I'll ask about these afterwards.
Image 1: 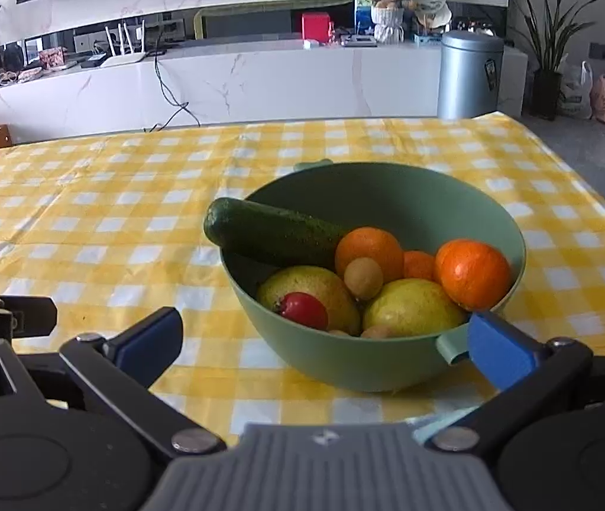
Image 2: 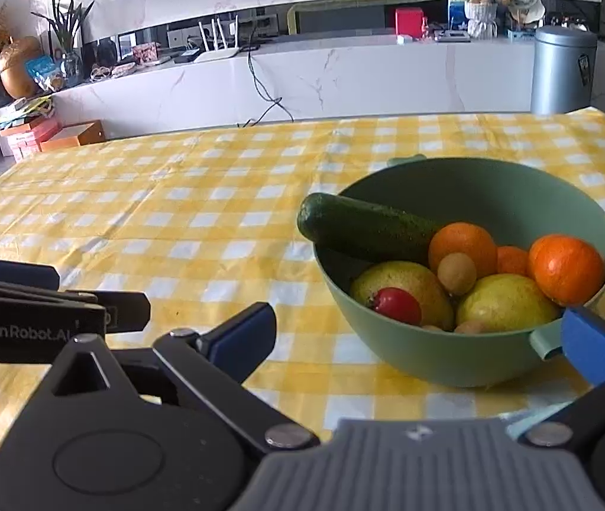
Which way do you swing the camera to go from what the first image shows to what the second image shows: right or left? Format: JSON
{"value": "left"}
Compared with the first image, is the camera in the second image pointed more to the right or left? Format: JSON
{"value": "left"}
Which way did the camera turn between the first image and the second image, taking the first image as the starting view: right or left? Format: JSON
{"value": "left"}
